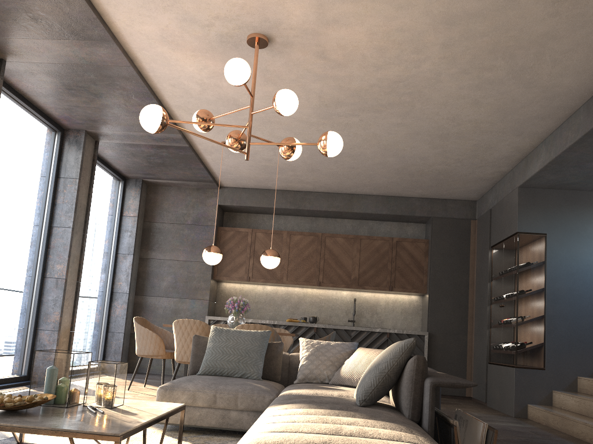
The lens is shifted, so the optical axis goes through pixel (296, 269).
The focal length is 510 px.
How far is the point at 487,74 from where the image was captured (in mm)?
4334

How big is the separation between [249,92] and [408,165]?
10.9 feet

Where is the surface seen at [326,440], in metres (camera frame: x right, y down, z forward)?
(0.11, 0.64, 1.91)

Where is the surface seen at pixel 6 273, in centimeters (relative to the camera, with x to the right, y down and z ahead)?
(-300, 5, 529)

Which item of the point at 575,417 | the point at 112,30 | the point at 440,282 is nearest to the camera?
the point at 112,30

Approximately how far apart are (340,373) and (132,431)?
7.18 feet

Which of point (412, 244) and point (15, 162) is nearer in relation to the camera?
point (15, 162)

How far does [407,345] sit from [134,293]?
20.0 feet

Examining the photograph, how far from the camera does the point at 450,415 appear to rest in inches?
224

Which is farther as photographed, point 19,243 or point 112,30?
point 19,243

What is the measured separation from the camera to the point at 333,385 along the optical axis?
3961mm

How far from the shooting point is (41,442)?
2.97 metres

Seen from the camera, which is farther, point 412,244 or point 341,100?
point 412,244

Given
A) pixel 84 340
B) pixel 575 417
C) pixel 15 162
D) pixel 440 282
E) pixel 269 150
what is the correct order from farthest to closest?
1. pixel 440 282
2. pixel 84 340
3. pixel 269 150
4. pixel 15 162
5. pixel 575 417

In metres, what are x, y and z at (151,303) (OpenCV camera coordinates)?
(-2.29, 0.55, 8.08)

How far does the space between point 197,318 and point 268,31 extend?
5.01 m

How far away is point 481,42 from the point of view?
12.7 ft

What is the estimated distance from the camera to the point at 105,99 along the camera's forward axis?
5.24 m

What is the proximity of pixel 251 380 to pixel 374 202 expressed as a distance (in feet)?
15.8

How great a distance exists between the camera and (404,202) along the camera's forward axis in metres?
8.07

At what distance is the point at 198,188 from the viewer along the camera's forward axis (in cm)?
829

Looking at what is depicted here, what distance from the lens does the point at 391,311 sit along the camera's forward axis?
8328 millimetres

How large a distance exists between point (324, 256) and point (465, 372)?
2766mm
